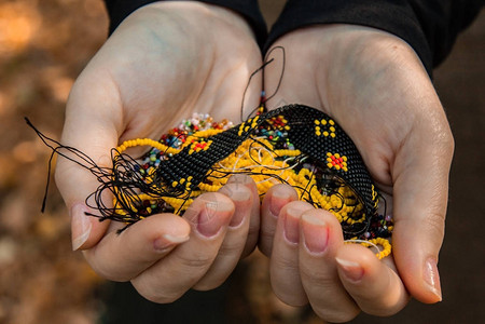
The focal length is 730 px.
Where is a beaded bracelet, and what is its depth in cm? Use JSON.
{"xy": [255, 157], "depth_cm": 30.6}
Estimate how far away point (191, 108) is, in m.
0.345
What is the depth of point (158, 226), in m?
0.251
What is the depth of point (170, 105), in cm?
32.6
